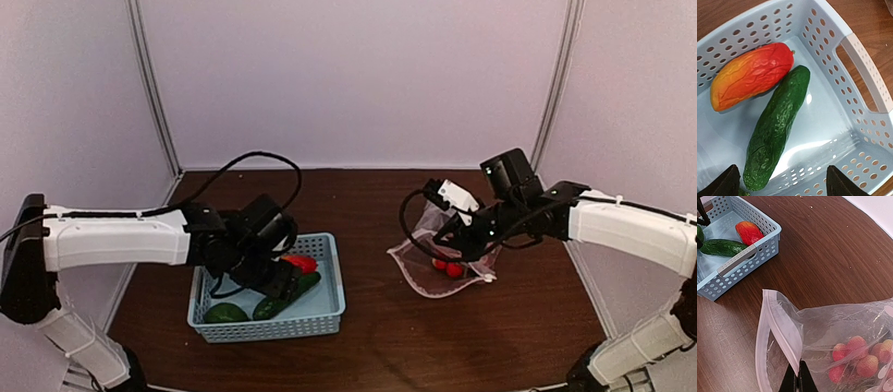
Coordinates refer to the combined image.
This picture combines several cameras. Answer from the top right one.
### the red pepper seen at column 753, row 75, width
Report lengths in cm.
The red pepper seen at column 753, row 75: about 4.8 centimeters.

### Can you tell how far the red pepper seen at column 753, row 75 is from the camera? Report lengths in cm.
Close to 13.7 centimeters.

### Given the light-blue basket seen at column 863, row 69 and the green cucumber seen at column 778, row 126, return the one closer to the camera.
Should be the light-blue basket.

